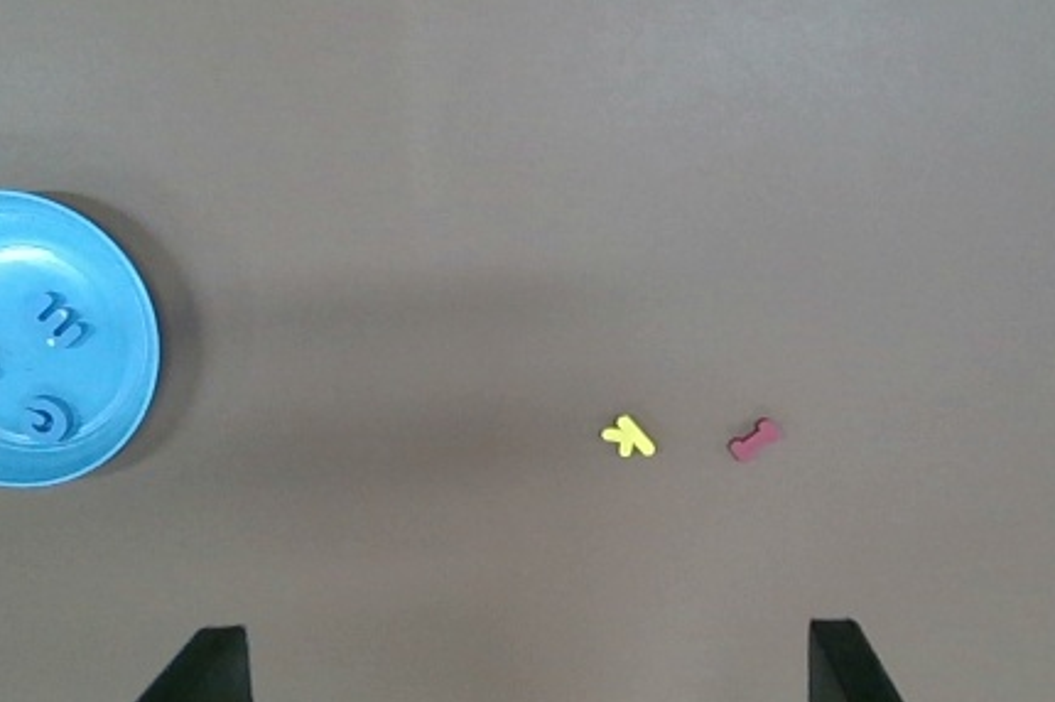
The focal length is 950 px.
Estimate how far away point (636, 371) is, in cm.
63.8
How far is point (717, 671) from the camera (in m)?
0.67
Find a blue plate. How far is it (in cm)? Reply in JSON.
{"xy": [6, 320], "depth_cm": 63.0}
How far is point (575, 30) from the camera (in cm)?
60.2
